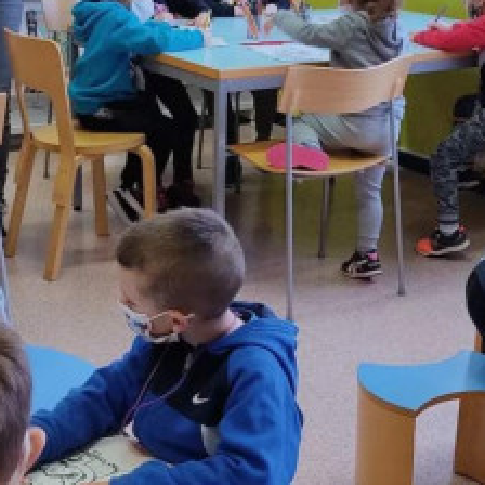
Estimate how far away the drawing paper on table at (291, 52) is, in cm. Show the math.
Edge pixels: (242, 47), (329, 57)
Physical span ≈ 30.6 cm
Span in the image = sqrt((329 - 242)^2 + (57 - 47)^2) = 88 px
Focal length ≈ 1120 px
Distance from the camera = focal length * physical span / span in the image = 1120 * 30.6 / 88 = 389.5 cm
